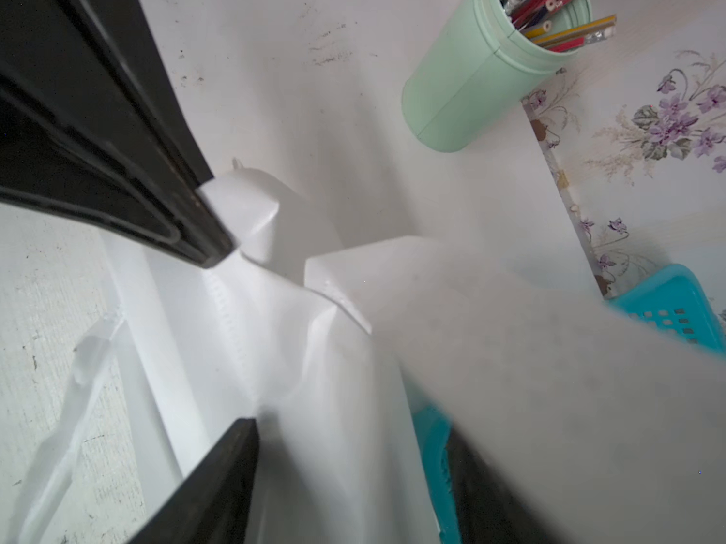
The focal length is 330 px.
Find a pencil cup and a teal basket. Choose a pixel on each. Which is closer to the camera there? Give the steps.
Pencil cup: pixel (482, 65), depth ≈ 28.0 cm
Teal basket: pixel (666, 301), depth ≈ 35.3 cm
Comparison: 28.0 < 35.3
Closer to the camera: pencil cup
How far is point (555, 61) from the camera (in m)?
0.257
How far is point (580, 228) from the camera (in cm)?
46.8
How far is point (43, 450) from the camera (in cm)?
24.3
